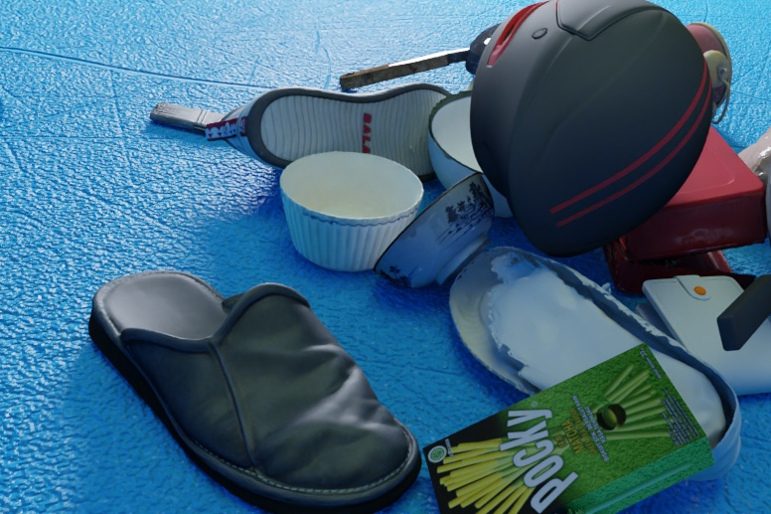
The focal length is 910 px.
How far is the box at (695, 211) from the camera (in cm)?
81.6
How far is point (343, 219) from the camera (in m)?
0.719
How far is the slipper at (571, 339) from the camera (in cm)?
62.5
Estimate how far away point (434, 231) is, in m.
0.689
